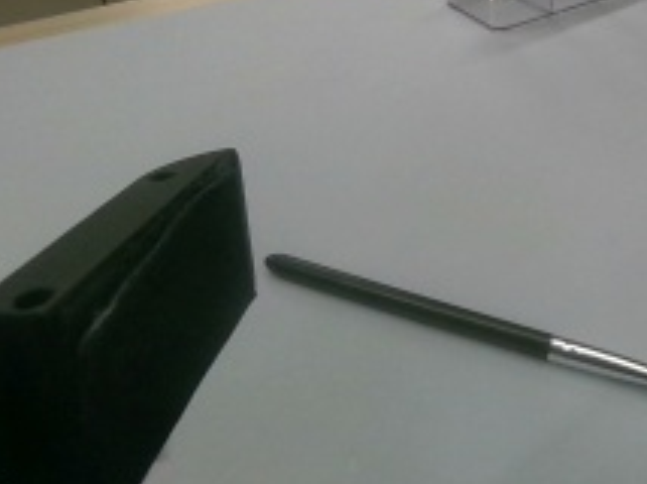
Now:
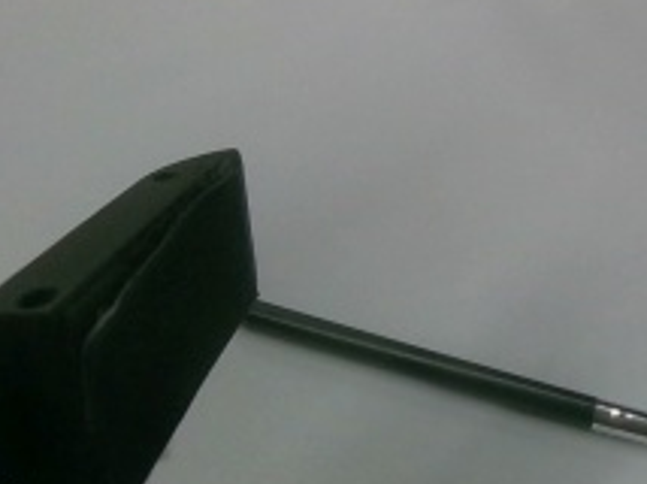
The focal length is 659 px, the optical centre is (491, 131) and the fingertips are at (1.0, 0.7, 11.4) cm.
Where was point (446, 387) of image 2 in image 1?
[432, 324]
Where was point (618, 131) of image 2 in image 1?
[603, 155]
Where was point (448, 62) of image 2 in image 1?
[464, 102]
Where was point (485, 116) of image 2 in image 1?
[489, 141]
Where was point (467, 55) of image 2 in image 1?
[480, 98]
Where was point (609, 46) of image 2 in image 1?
[603, 95]
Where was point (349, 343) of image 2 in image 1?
[357, 289]
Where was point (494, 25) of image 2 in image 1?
[506, 79]
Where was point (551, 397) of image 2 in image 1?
[515, 334]
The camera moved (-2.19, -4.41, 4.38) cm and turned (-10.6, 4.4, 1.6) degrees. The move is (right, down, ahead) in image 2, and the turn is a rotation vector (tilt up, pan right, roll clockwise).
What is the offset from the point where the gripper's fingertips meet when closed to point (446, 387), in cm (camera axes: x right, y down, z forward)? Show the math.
Match in image 1: (432, 324)
Lens distortion: small
Without the rotation = (432, 324) rotated by (10.6, -4.4, -1.6) degrees = (387, 200)
Disparity in y = 200 - 387 = -187 px
Pixels from centre = 200 - 131 = 69 px
Depth = (focal length * move down - pixels from centre * move ahead) / disparity = (659 * (-4.41) - 69 * 4.38) / (-187) = (-2906.19 - 302.22) / (-187) = -3208.41 / (-187) = 17.2 cm
Right of the camera = (x - centre x) * depth / focal length = (446 - 491) * 17.2 / 659 = -1.2 cm
Down from the camera = (y - centre y) * depth / focal length = (387 - 131) * 17.2 / 659 = 6.7 cm
From the fingertips = (right, down, depth) - fingertips = (-1.2, 6.7, 17.2) - (1.0, 0.7, 11.4) = (-2.2, 6.0, 5.8) cm
Is that point where the fingertips would close? no
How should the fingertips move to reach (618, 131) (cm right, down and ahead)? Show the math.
Match in image 1: (603, 155)
Lens distortion: small
Without the rotation = (603, 155) rotated by (10.6, -4.4, -1.6) degrees = (551, 30)
Disparity in y = 30 - 131 = -101 px
Pixels from centre = 30 - 131 = -101 px
Depth = (focal length * move down - pixels from centre * move ahead) / disparity = (659 * (-4.41) - (-101) * 4.38) / (-101) = (-2906.19 - (-442.38)) / (-101) = -2463.81 / (-101) = 24.4 cm
Right of the camera = (x - centre x) * depth / focal length = (618 - 491) * 24.4 / 659 = 4.7 cm
Down from the camera = (y - centre y) * depth / focal length = (131 - 131) * 24.4 / 659 = 0.0 cm
From the fingertips = (right, down, depth) - fingertips = (4.7, 0.0, 24.4) - (1.0, 0.7, 11.4) = (3.7, -0.7, 13.0) cm
Is that point where the fingertips would close? no
